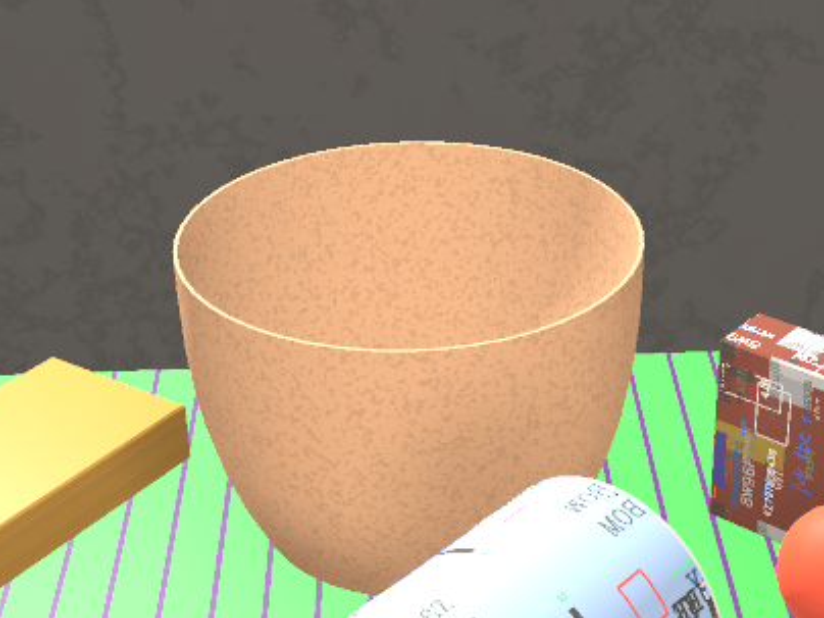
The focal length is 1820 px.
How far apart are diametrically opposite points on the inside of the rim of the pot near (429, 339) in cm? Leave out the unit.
13.9
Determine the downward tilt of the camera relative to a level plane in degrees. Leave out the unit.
29
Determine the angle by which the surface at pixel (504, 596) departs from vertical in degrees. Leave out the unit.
80
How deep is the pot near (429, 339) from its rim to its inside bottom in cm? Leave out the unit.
9.5
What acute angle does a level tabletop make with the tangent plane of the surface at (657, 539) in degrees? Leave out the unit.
31
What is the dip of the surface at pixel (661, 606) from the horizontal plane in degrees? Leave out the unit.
52
